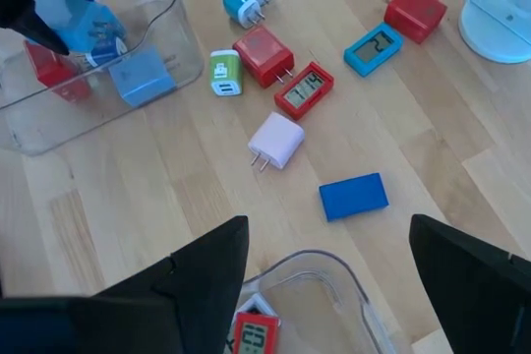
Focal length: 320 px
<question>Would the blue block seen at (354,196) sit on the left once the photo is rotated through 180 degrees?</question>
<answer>yes</answer>
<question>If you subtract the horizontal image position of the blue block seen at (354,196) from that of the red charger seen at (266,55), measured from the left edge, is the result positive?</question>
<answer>no</answer>
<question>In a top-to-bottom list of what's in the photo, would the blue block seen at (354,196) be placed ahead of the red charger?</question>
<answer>no</answer>
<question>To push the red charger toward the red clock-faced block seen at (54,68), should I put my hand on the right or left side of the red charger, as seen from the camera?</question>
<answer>right</answer>
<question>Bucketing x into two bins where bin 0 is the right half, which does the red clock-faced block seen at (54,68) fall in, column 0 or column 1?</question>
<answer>column 1</answer>
